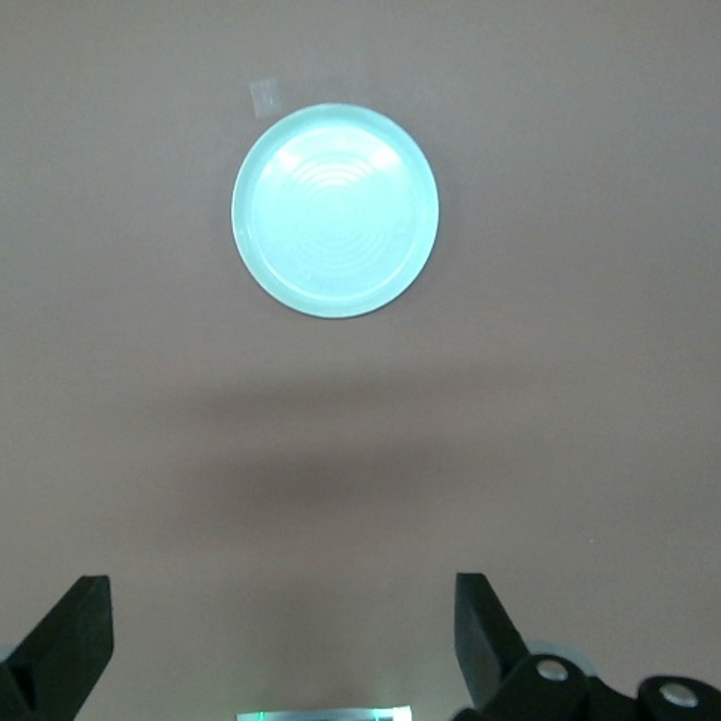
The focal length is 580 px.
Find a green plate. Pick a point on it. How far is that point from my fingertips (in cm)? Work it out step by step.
Where the fingertips would meet: at (283, 587), depth ~ 16.4 cm
Green plate: at (335, 209), depth ~ 53.0 cm
Ahead = object depth - fingertip depth = 53.0 - 16.4 = 36.6 cm
Right of the fingertips ~ 2.5 cm
Down from the fingertips ~ -20.6 cm
Total distance = sqrt(ahead**2 + right**2 + down**2) = sqrt(36.6**2 + 2.5**2 + (-20.6)**2) = 42.1 cm
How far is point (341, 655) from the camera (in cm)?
63.5
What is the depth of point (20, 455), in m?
0.590
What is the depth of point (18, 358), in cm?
56.7
